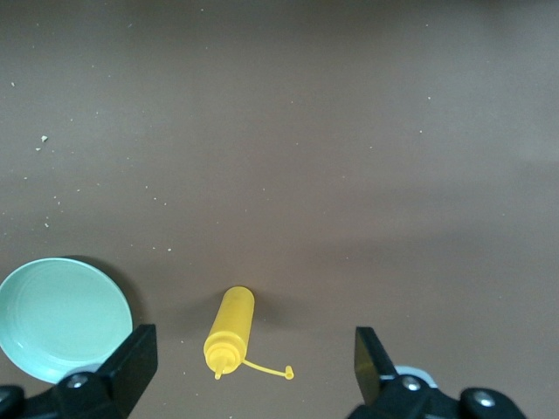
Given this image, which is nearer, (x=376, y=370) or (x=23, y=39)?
(x=376, y=370)

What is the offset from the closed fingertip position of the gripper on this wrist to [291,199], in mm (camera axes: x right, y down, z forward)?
(24, -76, 318)

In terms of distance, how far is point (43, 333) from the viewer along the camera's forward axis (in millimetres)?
510

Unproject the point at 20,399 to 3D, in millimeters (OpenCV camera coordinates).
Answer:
(-80, 57, 102)

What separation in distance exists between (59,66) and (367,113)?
0.419 m

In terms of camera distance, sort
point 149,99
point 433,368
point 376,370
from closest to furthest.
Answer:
point 376,370, point 149,99, point 433,368

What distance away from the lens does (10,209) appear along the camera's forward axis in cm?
48.1

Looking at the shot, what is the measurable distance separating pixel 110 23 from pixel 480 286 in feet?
2.112

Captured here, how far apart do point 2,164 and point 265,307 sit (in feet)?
1.399

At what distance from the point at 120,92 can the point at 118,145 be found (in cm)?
7.0

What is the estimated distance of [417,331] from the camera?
0.521 m

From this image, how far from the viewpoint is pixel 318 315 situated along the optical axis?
51.4cm

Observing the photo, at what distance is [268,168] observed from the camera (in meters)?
0.473

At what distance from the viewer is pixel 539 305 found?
1.695 feet

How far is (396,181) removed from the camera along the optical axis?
0.480 m

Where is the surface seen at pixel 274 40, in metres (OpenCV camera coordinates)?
(-0.009, -0.226, 0.446)

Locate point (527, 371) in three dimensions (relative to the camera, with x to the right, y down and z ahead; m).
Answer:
(0.394, 0.257, 0.536)

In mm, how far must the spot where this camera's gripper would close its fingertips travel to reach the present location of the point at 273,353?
397

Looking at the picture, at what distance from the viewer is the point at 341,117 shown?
46.4 cm

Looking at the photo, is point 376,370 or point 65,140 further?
point 65,140

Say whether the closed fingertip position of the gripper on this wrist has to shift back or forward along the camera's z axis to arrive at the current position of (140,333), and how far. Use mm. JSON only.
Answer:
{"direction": "back", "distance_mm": 27}

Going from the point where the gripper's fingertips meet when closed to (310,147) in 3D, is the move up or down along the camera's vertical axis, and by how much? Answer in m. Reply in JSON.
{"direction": "up", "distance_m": 0.148}

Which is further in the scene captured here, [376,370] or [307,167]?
[307,167]

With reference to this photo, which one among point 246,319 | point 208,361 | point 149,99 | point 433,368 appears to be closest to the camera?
point 208,361

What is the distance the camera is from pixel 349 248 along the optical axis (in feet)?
1.627

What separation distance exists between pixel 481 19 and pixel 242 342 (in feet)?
1.682

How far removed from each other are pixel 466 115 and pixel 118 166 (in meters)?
0.491
